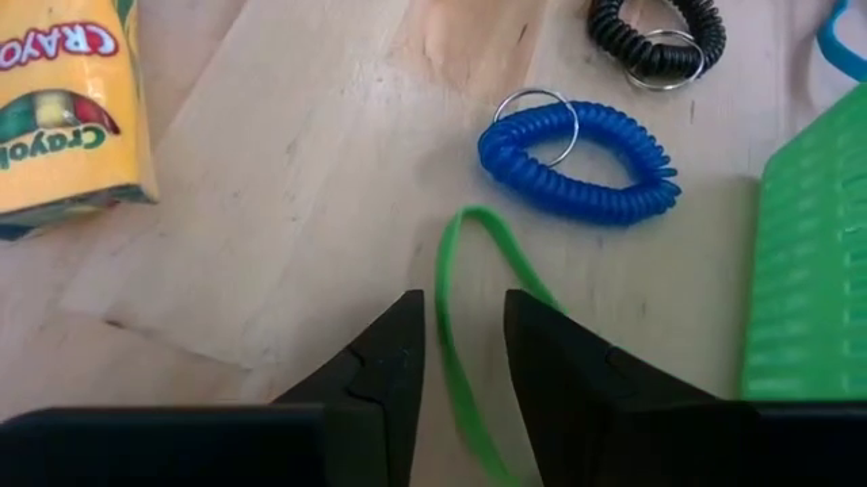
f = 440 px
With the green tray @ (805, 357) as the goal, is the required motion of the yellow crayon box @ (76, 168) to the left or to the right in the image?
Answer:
Right
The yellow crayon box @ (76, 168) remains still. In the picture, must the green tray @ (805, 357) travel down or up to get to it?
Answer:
Up
